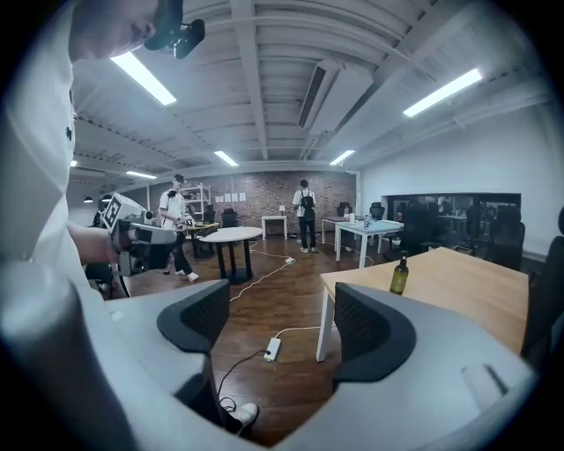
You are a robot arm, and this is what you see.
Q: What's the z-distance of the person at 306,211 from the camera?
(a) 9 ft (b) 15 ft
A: (a)
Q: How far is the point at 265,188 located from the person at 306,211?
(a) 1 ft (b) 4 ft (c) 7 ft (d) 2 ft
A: (c)
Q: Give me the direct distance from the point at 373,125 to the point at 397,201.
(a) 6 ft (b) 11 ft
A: (a)
